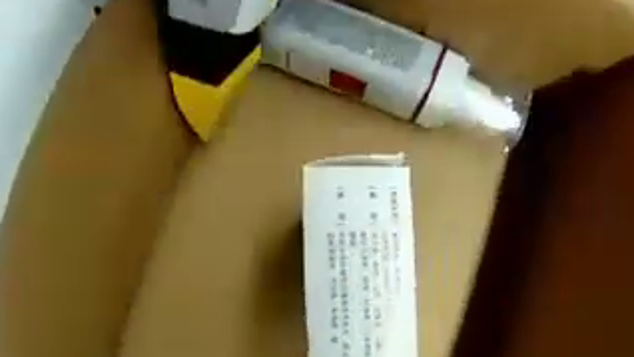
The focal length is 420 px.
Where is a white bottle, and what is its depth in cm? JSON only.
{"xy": [319, 40], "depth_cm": 15.1}
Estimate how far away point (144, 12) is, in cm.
10.0
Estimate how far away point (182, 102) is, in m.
0.133
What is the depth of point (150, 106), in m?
0.124
